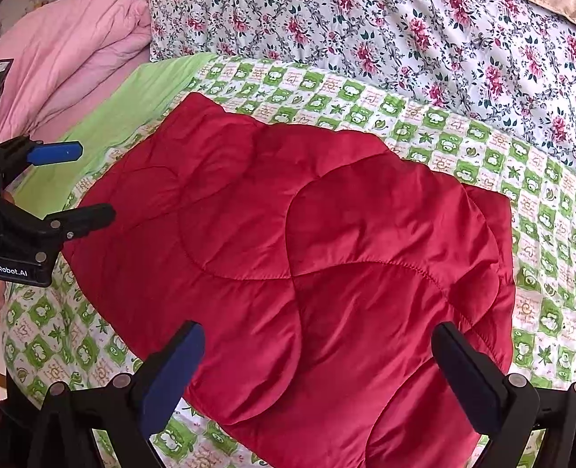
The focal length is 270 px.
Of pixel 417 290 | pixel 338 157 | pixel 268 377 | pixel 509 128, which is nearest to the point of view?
pixel 268 377

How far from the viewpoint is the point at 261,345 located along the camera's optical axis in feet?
0.534

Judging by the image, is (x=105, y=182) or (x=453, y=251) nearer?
(x=453, y=251)

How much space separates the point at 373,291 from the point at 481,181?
0.307m

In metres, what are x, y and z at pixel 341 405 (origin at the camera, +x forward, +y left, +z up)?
(0.137, -0.030, -0.103)

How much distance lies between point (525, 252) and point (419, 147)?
0.230 m

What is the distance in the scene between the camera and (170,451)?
0.189m

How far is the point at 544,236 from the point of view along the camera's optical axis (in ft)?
0.870

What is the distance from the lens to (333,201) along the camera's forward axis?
0.222 metres

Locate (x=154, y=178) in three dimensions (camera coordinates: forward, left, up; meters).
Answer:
(0.275, 0.152, 0.063)

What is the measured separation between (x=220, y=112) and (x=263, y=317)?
0.933 feet

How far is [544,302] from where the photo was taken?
20.2cm

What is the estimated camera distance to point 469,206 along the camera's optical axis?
21.0cm

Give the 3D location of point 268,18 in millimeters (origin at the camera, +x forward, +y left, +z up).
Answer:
(417, 52, 433)

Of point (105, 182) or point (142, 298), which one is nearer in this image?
point (142, 298)

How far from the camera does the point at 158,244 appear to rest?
0.212 m

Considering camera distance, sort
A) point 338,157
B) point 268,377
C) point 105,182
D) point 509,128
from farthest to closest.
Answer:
point 509,128, point 105,182, point 338,157, point 268,377

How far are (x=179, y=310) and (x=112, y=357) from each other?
6.90 inches

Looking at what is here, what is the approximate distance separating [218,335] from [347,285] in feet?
0.309

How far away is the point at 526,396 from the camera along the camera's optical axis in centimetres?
4.1

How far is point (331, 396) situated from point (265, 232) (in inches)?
4.99

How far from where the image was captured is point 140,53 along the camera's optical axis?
0.643 meters
